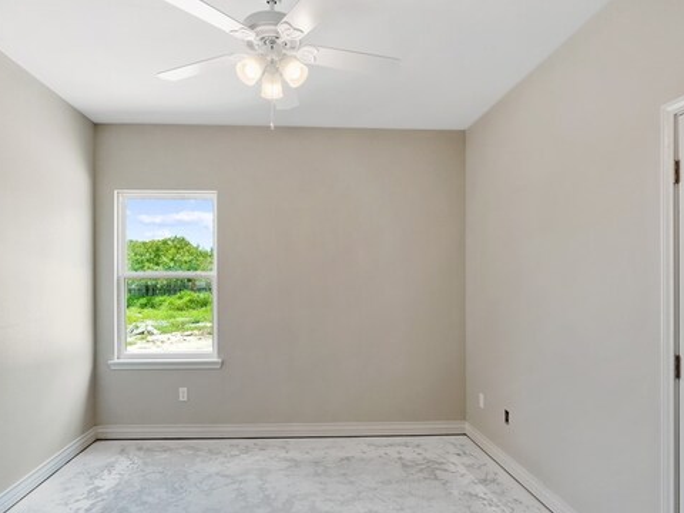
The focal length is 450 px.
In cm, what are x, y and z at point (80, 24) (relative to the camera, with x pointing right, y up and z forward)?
(-134, 118, 225)

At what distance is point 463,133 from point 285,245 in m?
1.86

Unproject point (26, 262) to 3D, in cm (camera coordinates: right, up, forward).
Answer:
(-201, -4, 274)

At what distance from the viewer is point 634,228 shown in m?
2.05

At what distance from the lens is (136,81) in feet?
9.62

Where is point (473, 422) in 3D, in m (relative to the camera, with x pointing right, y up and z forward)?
(1.10, -1.40, 3.76)

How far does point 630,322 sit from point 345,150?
2.57m

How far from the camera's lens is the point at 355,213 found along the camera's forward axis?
12.8ft

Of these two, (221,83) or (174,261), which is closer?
(221,83)

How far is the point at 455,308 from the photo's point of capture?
3.97 meters

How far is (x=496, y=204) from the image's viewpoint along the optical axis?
3.43 m

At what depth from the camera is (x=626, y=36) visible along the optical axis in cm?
210

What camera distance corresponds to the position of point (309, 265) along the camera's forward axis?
3842mm

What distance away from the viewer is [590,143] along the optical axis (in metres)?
2.36

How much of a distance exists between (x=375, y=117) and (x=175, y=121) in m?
1.66

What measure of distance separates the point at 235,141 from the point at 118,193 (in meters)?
1.09

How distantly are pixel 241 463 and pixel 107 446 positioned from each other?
1.19 metres

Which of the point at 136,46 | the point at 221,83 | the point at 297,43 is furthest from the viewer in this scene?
the point at 221,83

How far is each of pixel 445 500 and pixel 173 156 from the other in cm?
330

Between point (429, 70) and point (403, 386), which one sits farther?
point (403, 386)

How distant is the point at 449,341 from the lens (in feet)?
13.0

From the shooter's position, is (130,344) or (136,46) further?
(130,344)

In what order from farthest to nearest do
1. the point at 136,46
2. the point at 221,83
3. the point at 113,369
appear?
the point at 113,369 > the point at 221,83 > the point at 136,46
